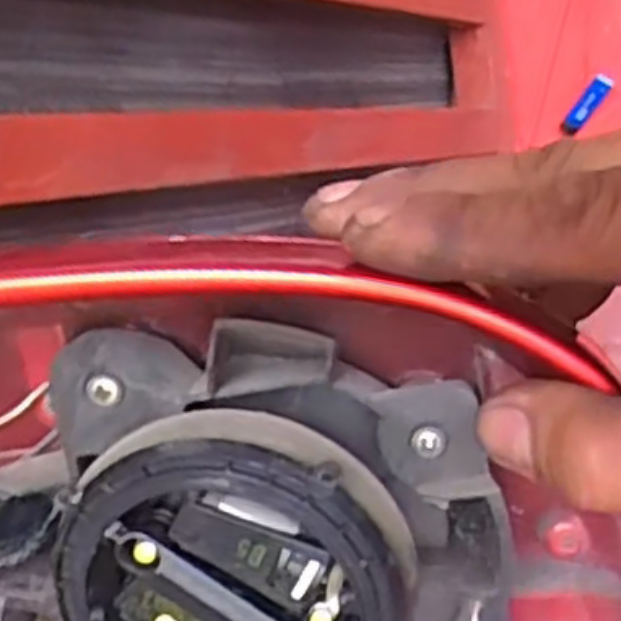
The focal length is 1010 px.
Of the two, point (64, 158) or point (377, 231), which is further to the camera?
point (64, 158)

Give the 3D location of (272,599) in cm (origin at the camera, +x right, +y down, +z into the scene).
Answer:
(-0.9, 6.7, 23.4)

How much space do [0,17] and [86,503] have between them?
0.537m

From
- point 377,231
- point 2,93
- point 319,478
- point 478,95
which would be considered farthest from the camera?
point 478,95

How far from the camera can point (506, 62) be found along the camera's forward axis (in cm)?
120.3

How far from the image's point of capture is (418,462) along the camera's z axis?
24.2cm

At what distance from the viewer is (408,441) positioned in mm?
242

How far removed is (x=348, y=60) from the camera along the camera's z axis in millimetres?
1036

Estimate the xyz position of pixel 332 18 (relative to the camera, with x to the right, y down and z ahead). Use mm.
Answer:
(22, -264, 943)

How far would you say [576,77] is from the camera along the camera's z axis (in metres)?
1.164

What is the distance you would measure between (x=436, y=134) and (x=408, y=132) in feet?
0.177

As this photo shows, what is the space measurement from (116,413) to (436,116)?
84.9cm

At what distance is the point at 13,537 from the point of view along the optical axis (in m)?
0.266

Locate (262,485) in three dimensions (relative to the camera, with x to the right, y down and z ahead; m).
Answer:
(-0.010, 0.038, 0.219)

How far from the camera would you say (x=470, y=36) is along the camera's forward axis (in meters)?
1.173

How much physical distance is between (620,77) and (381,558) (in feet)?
3.528

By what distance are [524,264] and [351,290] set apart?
0.034m

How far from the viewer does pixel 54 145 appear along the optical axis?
641 millimetres

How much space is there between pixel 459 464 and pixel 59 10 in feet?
1.900

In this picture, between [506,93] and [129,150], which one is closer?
[129,150]

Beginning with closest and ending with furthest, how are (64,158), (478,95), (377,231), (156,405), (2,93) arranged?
(377,231)
(156,405)
(64,158)
(2,93)
(478,95)

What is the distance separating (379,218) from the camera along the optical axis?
7.47 inches

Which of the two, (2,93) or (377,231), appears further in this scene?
(2,93)
